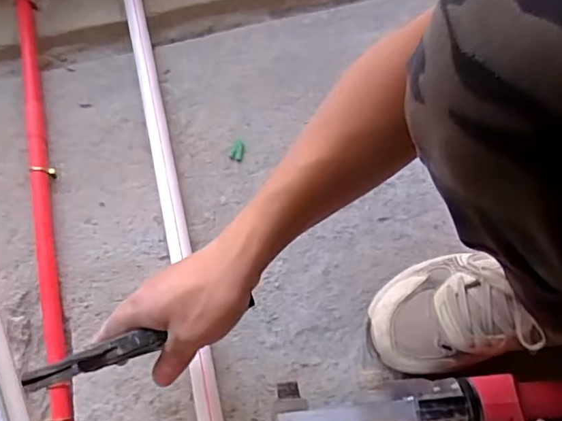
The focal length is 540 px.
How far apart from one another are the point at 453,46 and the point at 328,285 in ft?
1.43

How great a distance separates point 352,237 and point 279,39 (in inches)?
11.91

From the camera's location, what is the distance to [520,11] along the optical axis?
7.42 inches

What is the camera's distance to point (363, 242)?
0.64m

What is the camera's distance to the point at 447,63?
0.690 ft

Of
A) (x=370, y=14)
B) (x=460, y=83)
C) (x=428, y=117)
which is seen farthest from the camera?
(x=370, y=14)

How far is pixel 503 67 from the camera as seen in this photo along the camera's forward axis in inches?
7.57

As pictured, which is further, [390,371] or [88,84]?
[88,84]

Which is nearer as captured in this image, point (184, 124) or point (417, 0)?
point (184, 124)

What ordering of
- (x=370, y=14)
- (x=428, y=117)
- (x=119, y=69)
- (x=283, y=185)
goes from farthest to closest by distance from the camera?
(x=370, y=14) → (x=119, y=69) → (x=283, y=185) → (x=428, y=117)

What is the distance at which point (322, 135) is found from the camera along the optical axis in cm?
42.7

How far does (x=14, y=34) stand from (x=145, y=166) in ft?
0.93

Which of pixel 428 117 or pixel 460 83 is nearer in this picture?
pixel 460 83

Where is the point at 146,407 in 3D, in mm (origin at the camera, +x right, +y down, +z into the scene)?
(-141, 203, 553)

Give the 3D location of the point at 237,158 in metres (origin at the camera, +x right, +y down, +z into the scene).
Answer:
(-0.057, -0.067, 0.671)

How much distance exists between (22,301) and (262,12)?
531 millimetres

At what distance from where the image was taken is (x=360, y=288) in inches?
24.44

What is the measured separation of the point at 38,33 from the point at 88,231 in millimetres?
315

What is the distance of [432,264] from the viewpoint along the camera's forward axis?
1.954 feet

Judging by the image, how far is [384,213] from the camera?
651 millimetres

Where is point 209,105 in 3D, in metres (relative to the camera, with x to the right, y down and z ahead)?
(-0.096, -0.140, 0.698)

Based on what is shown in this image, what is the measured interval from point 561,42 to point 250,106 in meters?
0.55

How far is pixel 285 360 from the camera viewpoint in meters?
0.58
